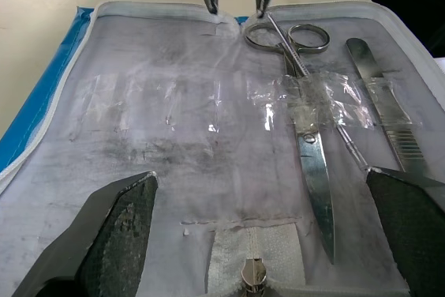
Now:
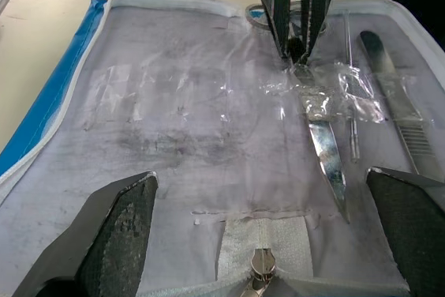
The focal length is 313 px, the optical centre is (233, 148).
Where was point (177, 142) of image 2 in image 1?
[165, 151]
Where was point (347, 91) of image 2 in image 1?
[334, 98]
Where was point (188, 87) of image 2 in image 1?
[176, 96]
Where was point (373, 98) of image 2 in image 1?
[361, 104]
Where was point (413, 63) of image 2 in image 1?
[401, 67]
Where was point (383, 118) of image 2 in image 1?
[371, 124]
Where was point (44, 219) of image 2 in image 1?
[27, 234]
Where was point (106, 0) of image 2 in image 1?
[92, 9]
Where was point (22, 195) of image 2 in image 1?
[4, 209]
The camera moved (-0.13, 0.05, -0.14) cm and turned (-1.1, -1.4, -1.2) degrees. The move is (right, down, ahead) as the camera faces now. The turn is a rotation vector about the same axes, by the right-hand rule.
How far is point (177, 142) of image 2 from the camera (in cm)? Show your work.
Match in image 1: (165, 151)
Lens distortion: small
Without the rotation = (165, 151) rotated by (1.1, 1.4, 1.2) degrees = (173, 144)
Disparity in x = 173 - 177 = -4 px, too small to triangulate
Depth ≈ 11.5 cm
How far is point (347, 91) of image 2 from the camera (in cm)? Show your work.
Match in image 1: (334, 98)
Lens distortion: small
Without the rotation = (334, 98) rotated by (1.1, 1.4, 1.2) degrees = (344, 94)
Disparity in x = 344 - 347 = -3 px, too small to triangulate
Depth ≈ 13.4 cm
